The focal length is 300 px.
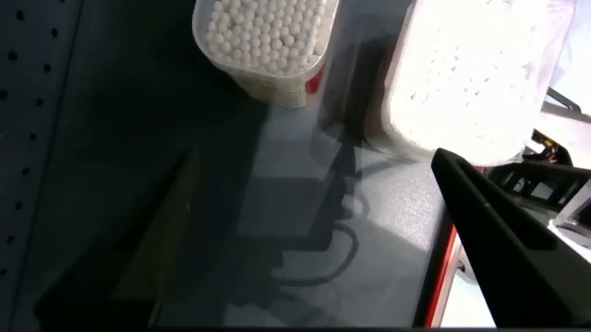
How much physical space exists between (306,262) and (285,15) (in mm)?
153

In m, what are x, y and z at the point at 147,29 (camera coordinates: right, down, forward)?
(-0.104, -0.103, 0.212)

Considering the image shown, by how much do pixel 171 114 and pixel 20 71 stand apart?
0.093m

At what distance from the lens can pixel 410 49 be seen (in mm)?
124

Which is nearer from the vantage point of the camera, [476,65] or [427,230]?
[476,65]

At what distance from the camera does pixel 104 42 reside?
0.212 m

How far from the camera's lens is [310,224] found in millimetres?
207

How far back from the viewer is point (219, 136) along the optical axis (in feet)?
0.693

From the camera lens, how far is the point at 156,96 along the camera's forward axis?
21.6 centimetres

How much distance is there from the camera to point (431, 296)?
0.218 m

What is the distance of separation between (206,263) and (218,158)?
0.074 m

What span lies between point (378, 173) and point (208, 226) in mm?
124

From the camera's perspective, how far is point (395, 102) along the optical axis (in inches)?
4.97

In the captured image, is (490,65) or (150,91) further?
(150,91)

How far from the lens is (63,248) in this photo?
0.724 ft

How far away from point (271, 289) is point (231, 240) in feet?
0.144

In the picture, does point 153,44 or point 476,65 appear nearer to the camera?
point 476,65

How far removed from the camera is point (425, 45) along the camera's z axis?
12.4 centimetres

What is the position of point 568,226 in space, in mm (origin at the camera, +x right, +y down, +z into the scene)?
(608, 117, 660)

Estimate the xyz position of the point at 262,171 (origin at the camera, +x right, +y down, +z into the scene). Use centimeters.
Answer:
(-2.1, -0.1, 20.7)
